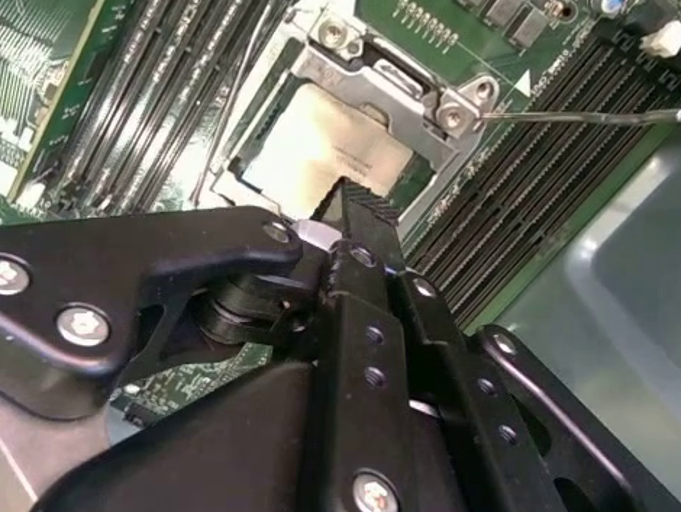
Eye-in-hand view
[INFO] front-most of the surface at (92, 332), the surface at (529, 356): The surface at (92, 332).
[INFO] farther of the surface at (578, 363) and the surface at (412, 331): The surface at (578, 363).
[INFO] straight-line distance the surface at (412, 331) to the surface at (578, 363): 9.6 cm.
[INFO] deeper of the surface at (341, 257) and the surface at (575, 360): The surface at (575, 360).
[INFO] measured depth of the surface at (281, 121): 18.2 cm.
